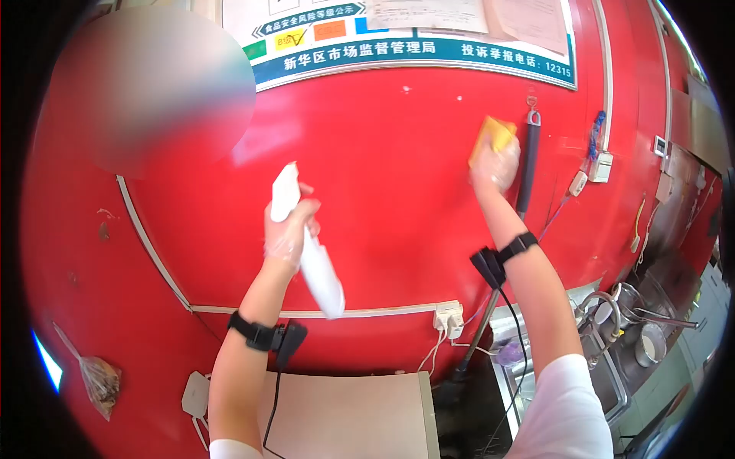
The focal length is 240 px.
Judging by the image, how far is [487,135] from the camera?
35.7 cm

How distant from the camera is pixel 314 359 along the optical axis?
88.1 centimetres

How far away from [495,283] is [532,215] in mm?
278

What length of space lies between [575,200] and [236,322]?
771 millimetres

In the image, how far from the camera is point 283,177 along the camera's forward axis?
0.266m

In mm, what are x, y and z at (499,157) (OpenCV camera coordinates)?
(194, -112, 332)

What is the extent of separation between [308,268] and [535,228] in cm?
54.2

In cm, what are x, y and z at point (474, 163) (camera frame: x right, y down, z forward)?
(16.0, -10.6, 36.3)

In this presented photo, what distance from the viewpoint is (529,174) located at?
16.37 inches

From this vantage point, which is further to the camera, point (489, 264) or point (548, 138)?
point (548, 138)

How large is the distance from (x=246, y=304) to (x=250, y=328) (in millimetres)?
30

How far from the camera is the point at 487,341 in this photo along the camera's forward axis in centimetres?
72.3

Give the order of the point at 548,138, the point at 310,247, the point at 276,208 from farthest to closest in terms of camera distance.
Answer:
the point at 548,138
the point at 310,247
the point at 276,208

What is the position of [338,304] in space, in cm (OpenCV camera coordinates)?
(-7.0, 13.4, 38.6)

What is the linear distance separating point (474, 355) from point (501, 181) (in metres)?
0.724

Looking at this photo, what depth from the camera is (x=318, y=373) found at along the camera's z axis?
0.877 m

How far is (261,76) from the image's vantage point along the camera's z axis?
1.035ft

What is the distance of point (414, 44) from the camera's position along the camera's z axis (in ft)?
0.989

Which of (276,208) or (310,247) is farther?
(310,247)

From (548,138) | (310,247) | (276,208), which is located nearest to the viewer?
(276,208)

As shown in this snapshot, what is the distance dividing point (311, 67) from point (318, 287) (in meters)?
0.365

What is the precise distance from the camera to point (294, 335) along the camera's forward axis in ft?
0.909
